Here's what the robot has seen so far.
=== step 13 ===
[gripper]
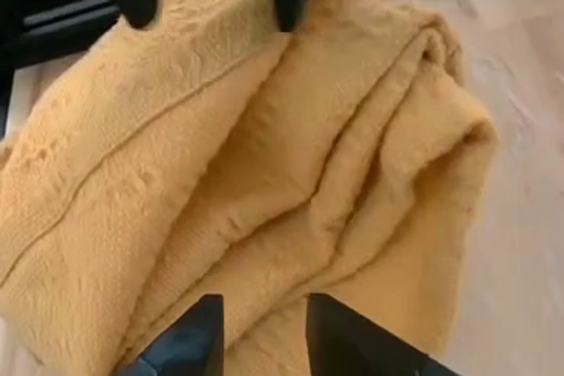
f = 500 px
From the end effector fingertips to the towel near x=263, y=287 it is 4.7 centimetres.
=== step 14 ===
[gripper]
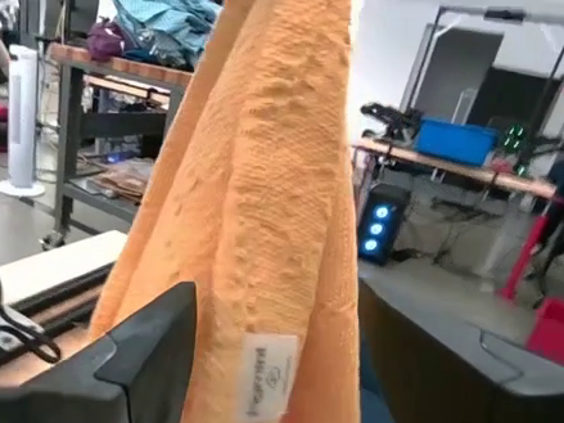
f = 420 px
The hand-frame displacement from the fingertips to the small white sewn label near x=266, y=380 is 0.1 centimetres left, 2.5 centimetres down and 0.1 centimetres back.
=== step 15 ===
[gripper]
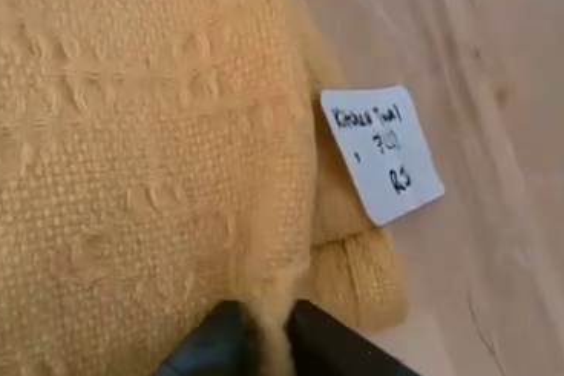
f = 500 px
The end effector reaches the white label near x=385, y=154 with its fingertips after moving 3.4 centimetres right, 2.8 centimetres up and 3.9 centimetres forward.
